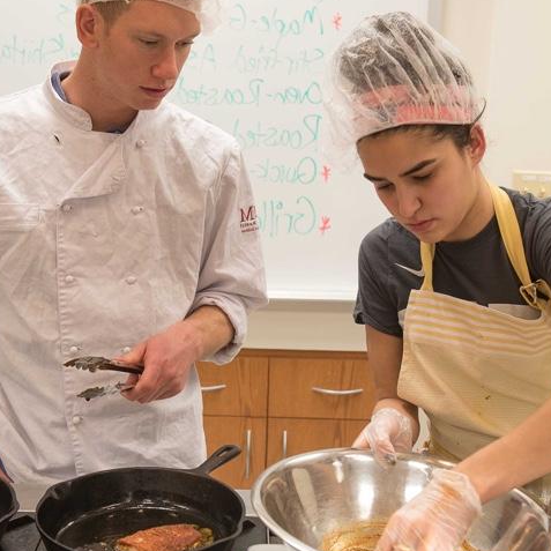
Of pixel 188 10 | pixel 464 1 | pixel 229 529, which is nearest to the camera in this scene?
pixel 229 529

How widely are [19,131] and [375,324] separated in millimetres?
721

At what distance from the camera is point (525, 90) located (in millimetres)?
2281

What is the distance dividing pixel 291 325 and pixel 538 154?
92 cm

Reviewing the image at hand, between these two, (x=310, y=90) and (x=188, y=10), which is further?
(x=310, y=90)

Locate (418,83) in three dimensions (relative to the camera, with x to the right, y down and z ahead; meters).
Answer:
(0.20, -0.27, 1.08)

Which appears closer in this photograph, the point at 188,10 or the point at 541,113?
the point at 188,10

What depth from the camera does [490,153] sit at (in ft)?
7.59

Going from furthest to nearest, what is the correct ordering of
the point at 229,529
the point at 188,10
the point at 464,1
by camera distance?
the point at 464,1, the point at 188,10, the point at 229,529

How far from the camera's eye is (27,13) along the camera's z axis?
7.15 feet

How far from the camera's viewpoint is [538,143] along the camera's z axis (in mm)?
2307

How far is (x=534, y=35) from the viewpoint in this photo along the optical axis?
2247 mm

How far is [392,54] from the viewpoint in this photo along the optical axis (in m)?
1.08

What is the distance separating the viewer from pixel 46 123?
132 cm

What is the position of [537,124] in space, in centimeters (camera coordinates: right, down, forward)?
(79, -46, 230)

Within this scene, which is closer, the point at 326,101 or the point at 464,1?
the point at 326,101

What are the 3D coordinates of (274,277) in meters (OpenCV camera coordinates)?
(0.00, 0.01, 2.37)

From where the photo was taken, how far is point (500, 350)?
3.96ft

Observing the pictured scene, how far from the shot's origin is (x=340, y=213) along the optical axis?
2337 millimetres

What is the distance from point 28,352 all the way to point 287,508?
0.60m

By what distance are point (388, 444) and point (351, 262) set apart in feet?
4.42

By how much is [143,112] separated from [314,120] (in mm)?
1006

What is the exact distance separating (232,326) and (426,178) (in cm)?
50
